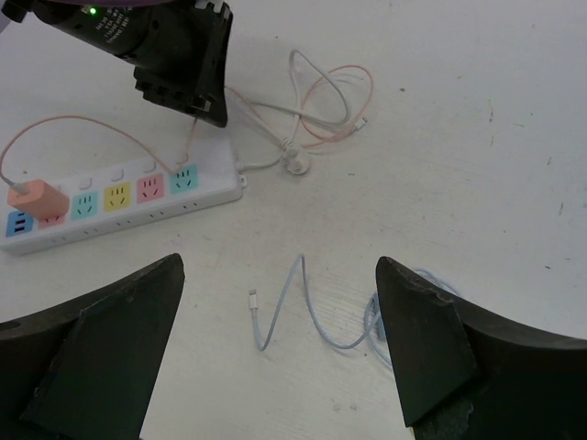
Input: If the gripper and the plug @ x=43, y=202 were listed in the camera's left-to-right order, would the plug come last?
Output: No
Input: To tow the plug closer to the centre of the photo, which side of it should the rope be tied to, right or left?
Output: Right
